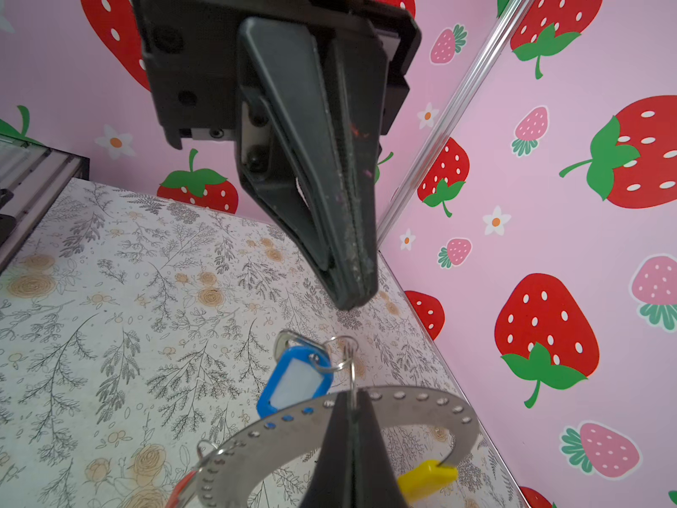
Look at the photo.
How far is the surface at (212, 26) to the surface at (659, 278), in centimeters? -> 59.6 centimeters
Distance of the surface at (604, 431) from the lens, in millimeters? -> 413 millimeters
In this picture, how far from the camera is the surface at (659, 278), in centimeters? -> 38.8 centimeters
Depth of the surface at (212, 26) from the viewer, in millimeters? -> 83 millimeters
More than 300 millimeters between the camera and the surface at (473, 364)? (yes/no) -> yes
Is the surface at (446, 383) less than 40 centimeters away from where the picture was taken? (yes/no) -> no
